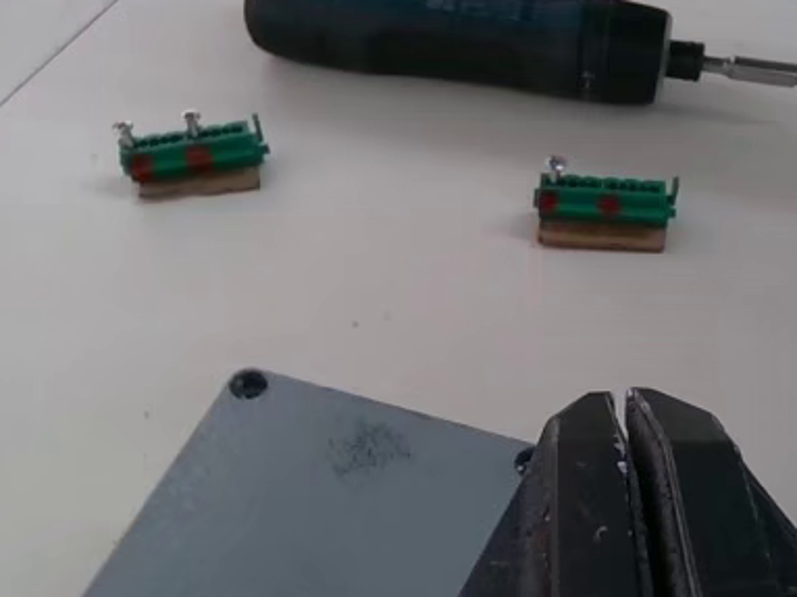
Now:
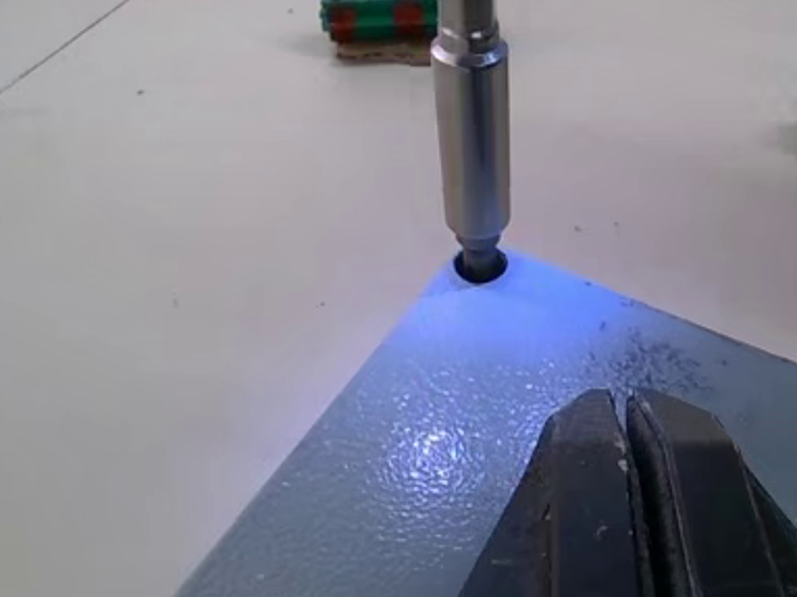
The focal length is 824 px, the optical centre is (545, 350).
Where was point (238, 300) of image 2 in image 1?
[73, 422]
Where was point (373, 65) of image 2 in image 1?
[173, 200]
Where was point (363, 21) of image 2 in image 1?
[159, 165]
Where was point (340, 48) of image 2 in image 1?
[142, 188]
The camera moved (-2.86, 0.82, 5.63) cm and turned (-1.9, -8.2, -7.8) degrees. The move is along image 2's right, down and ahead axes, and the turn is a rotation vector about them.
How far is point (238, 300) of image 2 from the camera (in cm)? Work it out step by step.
In image 1: (73, 422)
Lens distortion: small
Without the rotation = (73, 422) rotated by (1.9, 8.2, 7.8) degrees = (216, 338)
Shift in y = 338 − 300 = 38 px
Pixels from centre = 338 − 350 = -12 px
Depth = (focal length × move down − pixels from centre × move ahead) / shift = (824 × 0.82 − (-12) × 5.63) / 38 = (675.68 − (-67.56)) / 38 = 743.24 / 38 = 19.6 cm
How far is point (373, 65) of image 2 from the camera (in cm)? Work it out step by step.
In image 1: (173, 200)
Lens distortion: small
Without the rotation = (173, 200) rotated by (1.9, 8.2, 7.8) degrees = (329, 140)
Shift in y = 140 − 65 = 75 px
Pixels from centre = 140 − 350 = -210 px
Depth = (focal length × move down − pixels from centre × move ahead) / shift = (824 × 0.82 − (-210) × 5.63) / 75 = (675.68 − (-1182.3)) / 75 = 1857.98 / 75 = 24.8 cm
